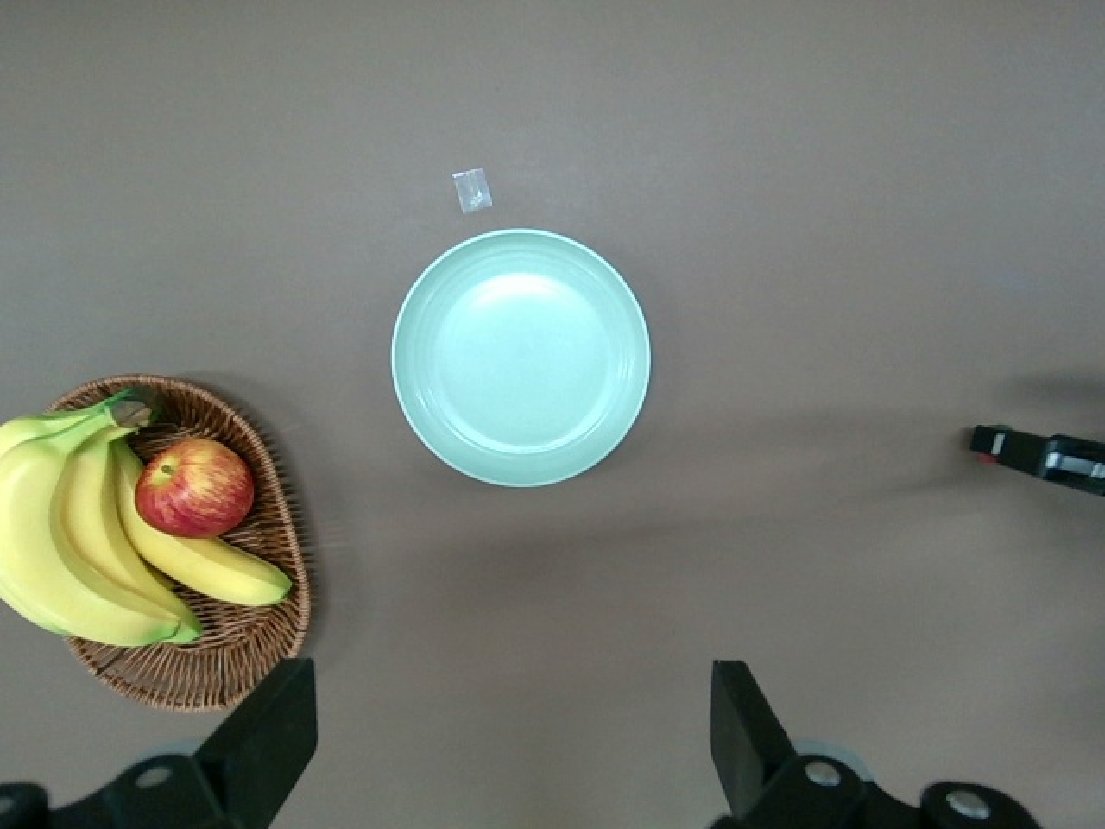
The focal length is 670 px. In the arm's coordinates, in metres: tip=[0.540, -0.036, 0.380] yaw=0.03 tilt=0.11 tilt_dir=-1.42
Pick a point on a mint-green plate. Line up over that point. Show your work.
Mint-green plate: pixel (520, 344)
Going straight down, the gripper lands at: (539, 409)
Error right in the image ≈ -0.013 m
Error up in the image ≈ 0.051 m
Image right, in the arm's axes = (cos(yaw), sin(yaw)) = (cos(0.03), sin(0.03)) = (1.000, 0.030)
Image up, in the arm's axes = (-sin(yaw), cos(yaw)) = (-0.030, 1.000)
Move = error right × image right + error up × image up = -0.013 × (1.000, 0.030) + 0.051 × (-0.030, 1.000) = (-0.015, 0.051) m
Goal = tip + move = (0.540, -0.036) + (-0.015, 0.051) = (0.525, 0.015) m
Length of the move = √((-0.015)² + 0.051²) = 0.053 m
Lined up already (within 0.02 m)? 0.053 ≥ 0.02, so no
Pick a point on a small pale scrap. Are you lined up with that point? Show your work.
Small pale scrap: pixel (473, 190)
Going straight down, the gripper lands at: (539, 409)
Error right in the image ≈ -0.047 m
Error up in the image ≈ 0.169 m
Image right, in the arm's axes = (cos(yaw), sin(yaw)) = (cos(0.03), sin(0.03)) = (1.000, 0.030)
Image up, in the arm's axes = (-sin(yaw), cos(yaw)) = (-0.030, 1.000)
Move = error right × image right + error up × image up = -0.047 × (1.000, 0.030) + 0.169 × (-0.030, 1.000) = (-0.052, 0.168) m
Goal = tip + move = (0.540, -0.036) + (-0.052, 0.168) = (0.488, 0.132) m
Length of the move = √((-0.052)² + 0.168²) = 0.176 m
Lined up (within 0.02 m)? 0.176 ≥ 0.02, so no
